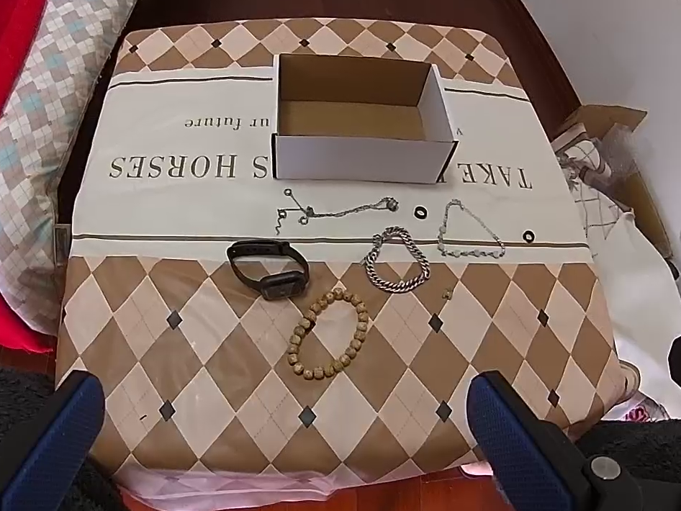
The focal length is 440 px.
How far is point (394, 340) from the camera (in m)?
0.384
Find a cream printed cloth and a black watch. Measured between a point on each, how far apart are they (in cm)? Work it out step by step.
Cream printed cloth: at (209, 423), depth ≈ 35.1 cm
Black watch: at (286, 283), depth ≈ 37.6 cm
Difference in the image plane ≈ 13.5 cm
Depth difference = 37.6 - 35.1 = 2.5 cm
Total distance = sqrt(difference in the image plane^2 + depth difference^2) = sqrt(13.5^2 + 2.5^2) = 13.7 cm
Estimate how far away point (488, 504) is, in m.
0.679
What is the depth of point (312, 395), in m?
0.362
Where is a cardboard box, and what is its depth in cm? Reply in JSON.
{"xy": [353, 118], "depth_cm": 49.7}
